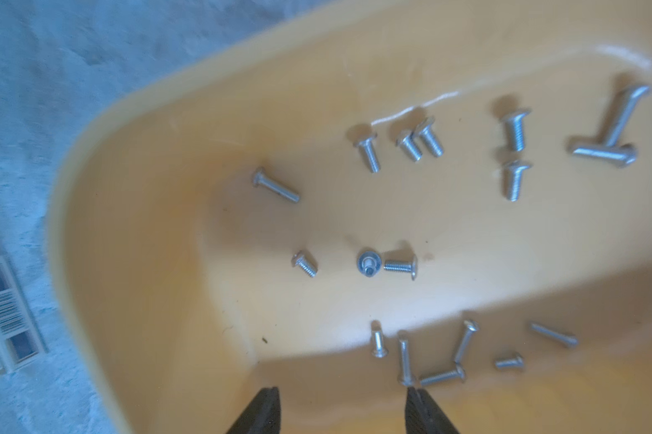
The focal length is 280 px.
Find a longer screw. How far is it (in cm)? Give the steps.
Location: (470, 327)
Edge pixels: (461, 362), (472, 320)
Size in the image = sqrt((472 - 461)**2 + (362 - 320)**2) = 43 px
Real size ~ 2.2 cm
Distance from the camera = focal length * real size / size in the image = 280 * 2.2 / 43 = 14.3 cm
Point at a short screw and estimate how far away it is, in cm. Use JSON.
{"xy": [515, 166], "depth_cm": 12.3}
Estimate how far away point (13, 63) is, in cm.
13.6
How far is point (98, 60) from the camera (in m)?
0.133
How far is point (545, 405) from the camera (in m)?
0.130
